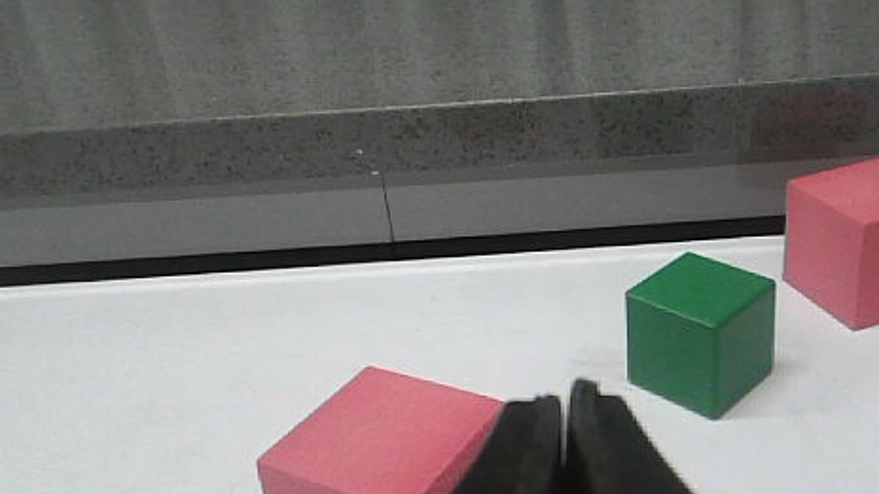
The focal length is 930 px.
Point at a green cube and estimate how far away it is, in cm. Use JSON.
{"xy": [701, 315], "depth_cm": 38.1}
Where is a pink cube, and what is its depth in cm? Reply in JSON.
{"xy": [874, 228], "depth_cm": 42.8}
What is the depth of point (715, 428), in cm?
39.3
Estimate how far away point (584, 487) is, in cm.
10.0
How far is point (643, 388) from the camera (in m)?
0.420
